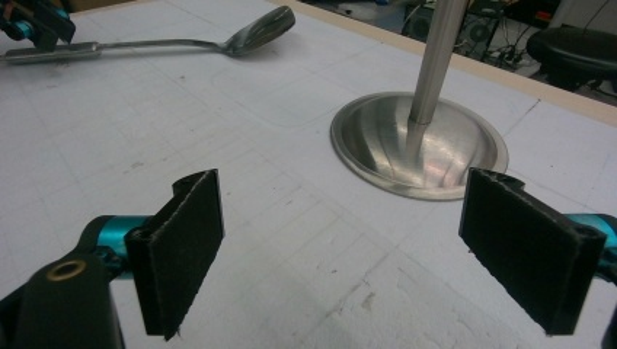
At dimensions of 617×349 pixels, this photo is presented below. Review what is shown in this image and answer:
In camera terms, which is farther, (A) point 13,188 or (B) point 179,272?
(A) point 13,188

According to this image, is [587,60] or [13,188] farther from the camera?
[587,60]

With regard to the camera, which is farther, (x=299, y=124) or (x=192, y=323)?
(x=299, y=124)

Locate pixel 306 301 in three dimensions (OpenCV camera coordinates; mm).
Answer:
(-1, 69, 170)

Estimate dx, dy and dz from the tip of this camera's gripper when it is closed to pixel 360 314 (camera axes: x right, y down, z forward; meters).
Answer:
(0.018, 0.067, 0.053)

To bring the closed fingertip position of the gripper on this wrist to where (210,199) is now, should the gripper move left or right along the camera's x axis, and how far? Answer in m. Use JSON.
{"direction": "left", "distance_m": 0.038}

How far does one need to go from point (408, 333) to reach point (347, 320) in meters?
0.03

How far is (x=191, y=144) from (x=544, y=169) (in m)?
0.29

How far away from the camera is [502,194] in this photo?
3.28 inches

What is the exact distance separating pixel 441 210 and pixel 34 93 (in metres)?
0.41

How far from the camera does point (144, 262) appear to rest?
63 millimetres

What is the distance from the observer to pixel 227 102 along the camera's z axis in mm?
316

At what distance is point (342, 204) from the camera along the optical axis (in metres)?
0.22

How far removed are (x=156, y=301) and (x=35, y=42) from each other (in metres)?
0.41

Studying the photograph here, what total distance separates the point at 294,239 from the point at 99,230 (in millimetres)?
135

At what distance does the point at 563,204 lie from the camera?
0.22m

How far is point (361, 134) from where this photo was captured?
0.27 m

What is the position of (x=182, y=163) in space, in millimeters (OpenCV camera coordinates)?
(-100, -8, 250)

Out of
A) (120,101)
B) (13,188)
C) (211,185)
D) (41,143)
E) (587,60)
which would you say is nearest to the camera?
(211,185)

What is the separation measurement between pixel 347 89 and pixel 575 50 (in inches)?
38.11

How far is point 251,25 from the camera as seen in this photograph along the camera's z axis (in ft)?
1.33

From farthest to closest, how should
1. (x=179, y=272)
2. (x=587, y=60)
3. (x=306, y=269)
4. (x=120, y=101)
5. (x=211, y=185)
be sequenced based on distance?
(x=587, y=60), (x=120, y=101), (x=306, y=269), (x=211, y=185), (x=179, y=272)

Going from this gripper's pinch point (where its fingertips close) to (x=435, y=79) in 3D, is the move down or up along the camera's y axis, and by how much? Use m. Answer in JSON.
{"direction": "up", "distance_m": 0.078}

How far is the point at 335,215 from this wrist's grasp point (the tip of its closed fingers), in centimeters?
10.3

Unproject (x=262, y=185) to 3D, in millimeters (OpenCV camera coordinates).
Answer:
(-34, 8, 233)

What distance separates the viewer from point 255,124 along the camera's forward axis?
0.947 feet

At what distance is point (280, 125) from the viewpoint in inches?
11.32
